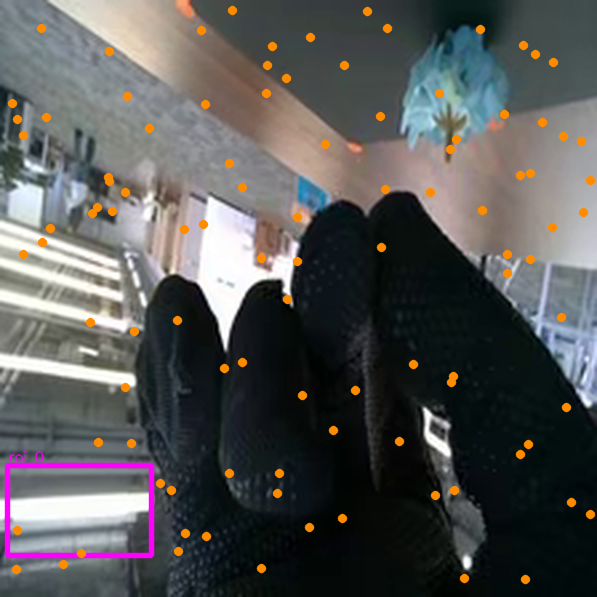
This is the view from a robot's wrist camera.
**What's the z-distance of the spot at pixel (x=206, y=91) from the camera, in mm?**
312mm

